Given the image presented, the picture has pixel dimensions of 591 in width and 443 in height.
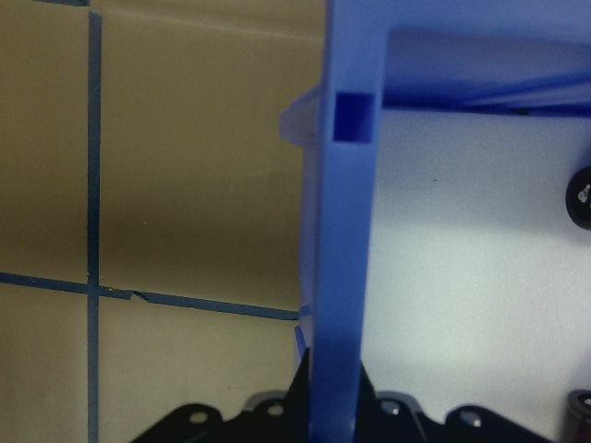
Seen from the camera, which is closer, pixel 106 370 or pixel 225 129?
pixel 225 129

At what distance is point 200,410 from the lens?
11.0cm

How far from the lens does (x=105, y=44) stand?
33.5cm

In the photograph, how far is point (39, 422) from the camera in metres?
0.428

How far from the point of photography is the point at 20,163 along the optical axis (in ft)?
1.182

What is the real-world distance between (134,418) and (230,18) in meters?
0.382

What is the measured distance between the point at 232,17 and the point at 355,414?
307 millimetres

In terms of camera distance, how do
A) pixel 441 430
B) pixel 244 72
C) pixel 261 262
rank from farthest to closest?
pixel 261 262 > pixel 244 72 > pixel 441 430

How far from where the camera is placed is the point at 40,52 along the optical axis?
1.106 ft

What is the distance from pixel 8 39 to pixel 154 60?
11.6 cm

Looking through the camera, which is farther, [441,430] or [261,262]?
[261,262]

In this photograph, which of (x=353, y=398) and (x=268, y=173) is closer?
(x=353, y=398)

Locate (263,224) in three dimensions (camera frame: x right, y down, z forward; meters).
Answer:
(-0.031, 0.003, 0.371)

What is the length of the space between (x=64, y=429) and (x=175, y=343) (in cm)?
15.7

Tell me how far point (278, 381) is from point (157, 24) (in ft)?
1.084

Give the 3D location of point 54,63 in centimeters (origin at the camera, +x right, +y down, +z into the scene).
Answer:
(-19.6, -12.6, 33.9)

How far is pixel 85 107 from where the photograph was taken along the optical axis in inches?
13.69

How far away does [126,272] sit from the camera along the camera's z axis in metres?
0.384

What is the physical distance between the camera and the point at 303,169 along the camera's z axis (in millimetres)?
357

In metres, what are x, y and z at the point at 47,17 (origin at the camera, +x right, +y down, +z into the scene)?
(-0.196, -0.158, 0.331)

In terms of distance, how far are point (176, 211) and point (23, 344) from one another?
0.671 ft

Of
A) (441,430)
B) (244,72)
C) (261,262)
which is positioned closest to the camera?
(441,430)

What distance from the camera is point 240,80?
1.119ft
